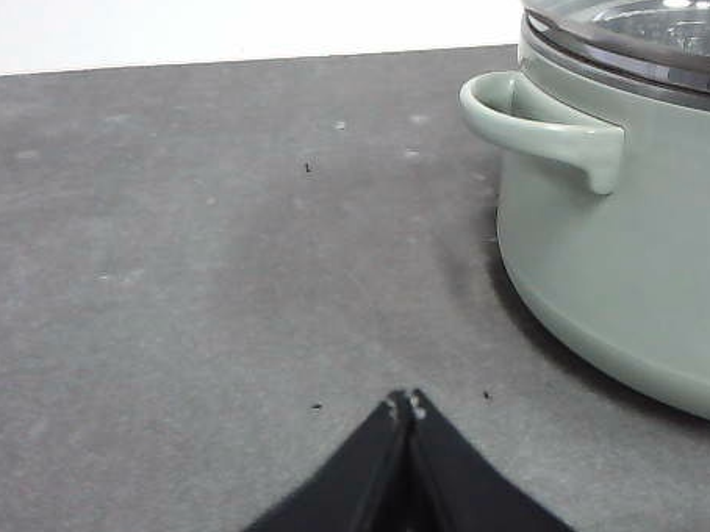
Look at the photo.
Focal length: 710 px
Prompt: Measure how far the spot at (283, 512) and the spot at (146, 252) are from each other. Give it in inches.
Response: Approximately 14.2 in

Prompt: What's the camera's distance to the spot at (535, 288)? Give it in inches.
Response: Approximately 11.9 in

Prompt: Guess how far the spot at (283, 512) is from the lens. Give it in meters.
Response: Approximately 0.088 m

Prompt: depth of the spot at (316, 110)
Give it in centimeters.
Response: Approximately 62.1 cm

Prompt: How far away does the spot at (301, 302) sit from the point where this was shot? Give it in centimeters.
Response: Approximately 37.3 cm

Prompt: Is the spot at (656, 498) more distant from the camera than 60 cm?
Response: Nope

